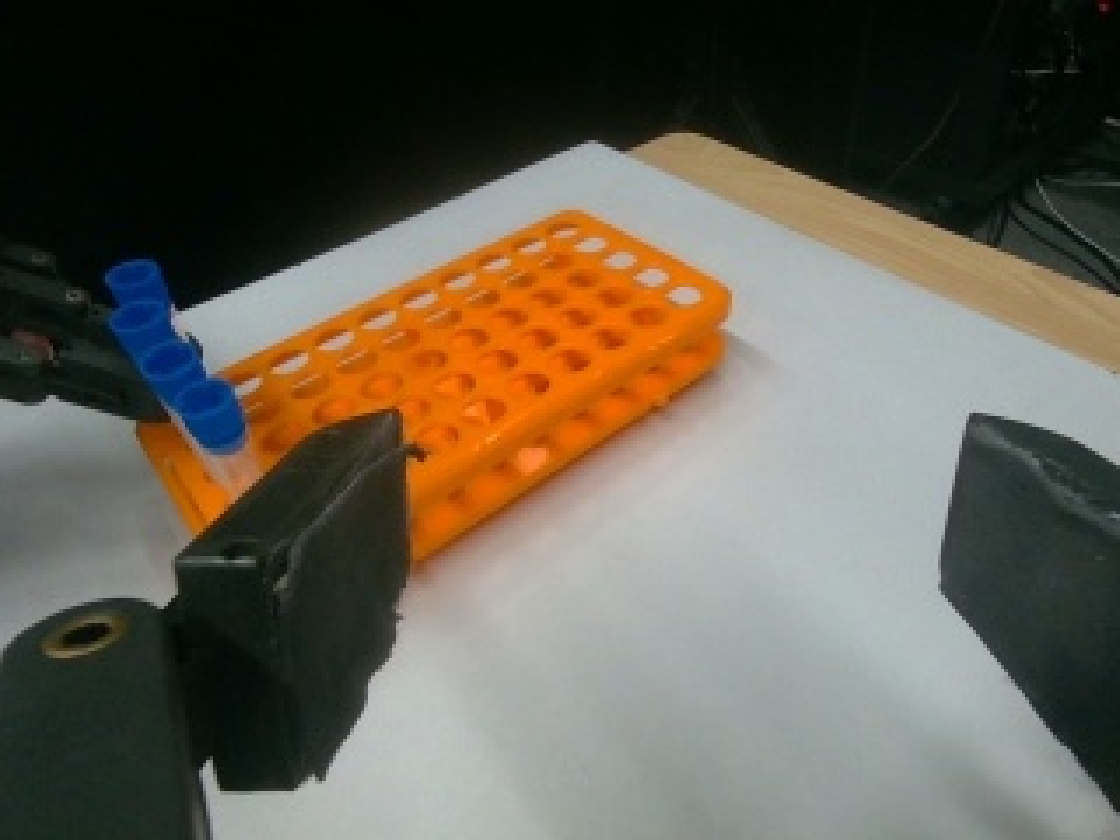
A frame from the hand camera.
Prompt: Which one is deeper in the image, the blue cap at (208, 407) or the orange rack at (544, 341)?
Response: the orange rack

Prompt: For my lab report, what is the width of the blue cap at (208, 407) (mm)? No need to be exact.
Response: 16 mm

